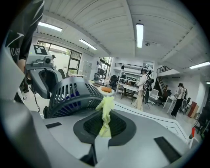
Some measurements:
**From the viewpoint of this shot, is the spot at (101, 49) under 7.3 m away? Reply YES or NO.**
YES

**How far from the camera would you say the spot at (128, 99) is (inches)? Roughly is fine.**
Roughly 97 in from the viewpoint.

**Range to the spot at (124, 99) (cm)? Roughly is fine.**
Maybe 242 cm.

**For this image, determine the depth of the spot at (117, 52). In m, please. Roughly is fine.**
Around 3.38 m.

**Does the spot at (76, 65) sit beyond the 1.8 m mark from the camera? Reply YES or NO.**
YES

